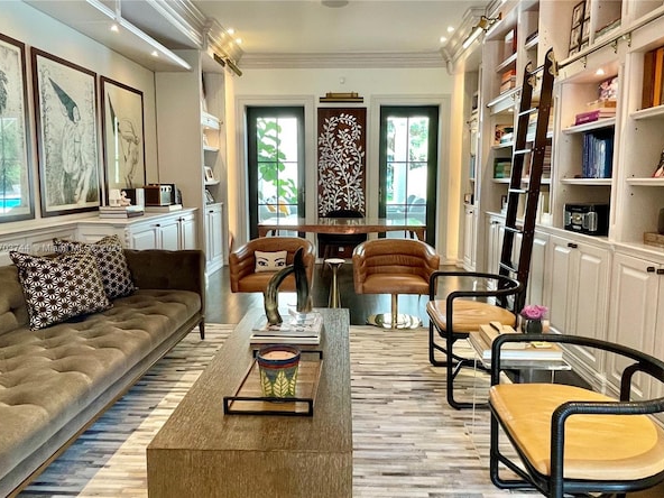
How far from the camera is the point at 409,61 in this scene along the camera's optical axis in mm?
7211

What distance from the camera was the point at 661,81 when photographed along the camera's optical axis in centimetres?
258

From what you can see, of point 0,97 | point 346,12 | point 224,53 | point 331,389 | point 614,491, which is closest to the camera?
point 614,491

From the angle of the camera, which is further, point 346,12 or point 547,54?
point 346,12

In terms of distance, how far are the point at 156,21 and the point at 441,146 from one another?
13.6 ft

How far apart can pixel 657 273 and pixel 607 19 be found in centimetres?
175

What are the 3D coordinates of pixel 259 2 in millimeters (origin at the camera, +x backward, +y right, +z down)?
(-5180, -722, -2457)

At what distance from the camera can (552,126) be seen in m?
3.78

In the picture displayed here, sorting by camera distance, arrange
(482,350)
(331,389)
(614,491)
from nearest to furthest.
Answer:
1. (614,491)
2. (331,389)
3. (482,350)

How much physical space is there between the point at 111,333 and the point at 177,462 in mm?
1342

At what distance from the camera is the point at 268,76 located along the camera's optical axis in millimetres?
7338

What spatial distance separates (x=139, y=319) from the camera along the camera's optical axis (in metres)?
2.92

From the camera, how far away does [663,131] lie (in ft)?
8.94

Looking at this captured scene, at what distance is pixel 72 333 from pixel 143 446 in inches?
27.7

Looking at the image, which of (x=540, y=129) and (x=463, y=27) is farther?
(x=463, y=27)

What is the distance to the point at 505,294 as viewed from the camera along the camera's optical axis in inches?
111

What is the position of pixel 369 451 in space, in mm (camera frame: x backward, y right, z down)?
(-2350, 171, 919)

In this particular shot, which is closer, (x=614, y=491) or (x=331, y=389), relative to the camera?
(x=614, y=491)

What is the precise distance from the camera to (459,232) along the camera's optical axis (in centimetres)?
745

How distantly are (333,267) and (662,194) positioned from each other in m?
2.45

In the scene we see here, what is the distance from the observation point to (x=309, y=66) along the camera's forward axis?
23.9 ft

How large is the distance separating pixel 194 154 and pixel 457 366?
13.3 feet

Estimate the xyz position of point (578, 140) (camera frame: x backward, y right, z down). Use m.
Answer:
(-3.58, 1.71, -0.75)
